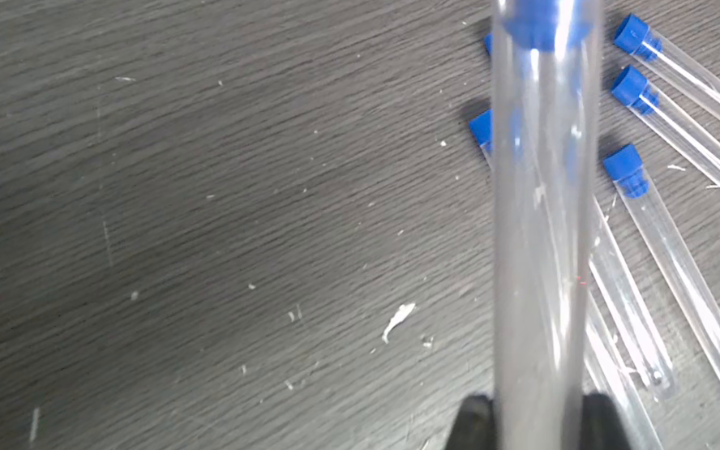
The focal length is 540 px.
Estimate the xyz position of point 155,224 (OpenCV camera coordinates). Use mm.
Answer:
(-66, -3, 218)

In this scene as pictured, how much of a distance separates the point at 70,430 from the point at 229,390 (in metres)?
0.045

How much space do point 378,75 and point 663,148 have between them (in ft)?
0.429

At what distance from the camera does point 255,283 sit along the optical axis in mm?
218

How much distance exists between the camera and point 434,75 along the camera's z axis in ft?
0.722

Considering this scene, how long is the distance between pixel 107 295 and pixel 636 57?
221 mm

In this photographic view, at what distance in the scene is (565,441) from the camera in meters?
0.082

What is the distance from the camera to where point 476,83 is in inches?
8.67

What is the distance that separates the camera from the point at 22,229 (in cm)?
21.8

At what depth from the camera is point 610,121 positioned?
22.0 cm

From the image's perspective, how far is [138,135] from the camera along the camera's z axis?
21.9cm

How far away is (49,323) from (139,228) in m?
0.036

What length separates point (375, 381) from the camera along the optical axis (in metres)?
0.217

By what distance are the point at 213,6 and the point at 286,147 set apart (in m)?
0.057

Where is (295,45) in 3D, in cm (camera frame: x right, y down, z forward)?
(-2.4, -6.6, 22.0)

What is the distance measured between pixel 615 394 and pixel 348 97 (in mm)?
156

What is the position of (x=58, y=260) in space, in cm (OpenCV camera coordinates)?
(-9.3, 0.8, 21.8)

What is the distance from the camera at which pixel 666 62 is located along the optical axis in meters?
0.219
